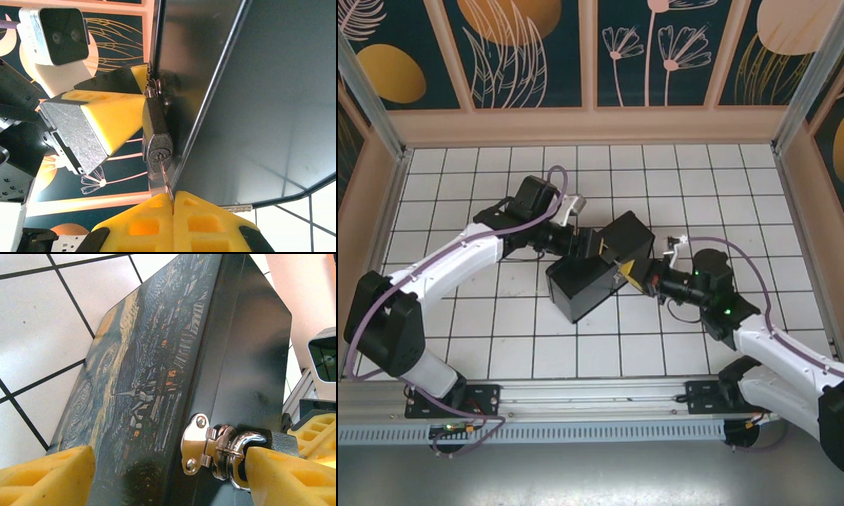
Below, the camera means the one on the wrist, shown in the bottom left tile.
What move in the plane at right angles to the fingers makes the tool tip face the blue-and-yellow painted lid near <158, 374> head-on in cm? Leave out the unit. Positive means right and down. [-0.7, -2.6]
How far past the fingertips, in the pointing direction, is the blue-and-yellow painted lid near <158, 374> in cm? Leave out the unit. 3.2
